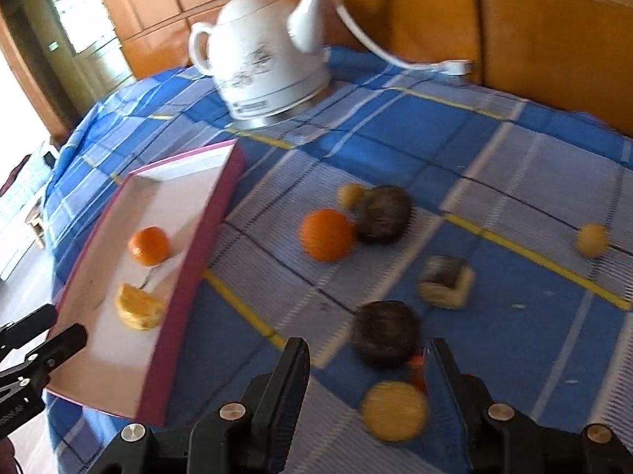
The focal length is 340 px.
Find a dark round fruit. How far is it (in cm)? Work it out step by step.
Location: (387, 327)
Edge pixels: (385, 300), (385, 368)
Size in the image = 368 - 300 = 68 px
Real size ≈ 4.1 cm
Depth = focal length × real size / size in the image = 340 × 4.1 / 68 = 20.5 cm
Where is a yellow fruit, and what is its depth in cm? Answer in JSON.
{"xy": [139, 309], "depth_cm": 23.0}
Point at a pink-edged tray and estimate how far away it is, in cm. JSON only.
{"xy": [123, 375], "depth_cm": 22.1}
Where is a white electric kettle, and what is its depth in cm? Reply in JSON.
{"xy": [266, 63], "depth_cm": 34.0}
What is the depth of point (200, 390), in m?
0.21
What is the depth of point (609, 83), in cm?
27.6
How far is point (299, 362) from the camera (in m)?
0.10
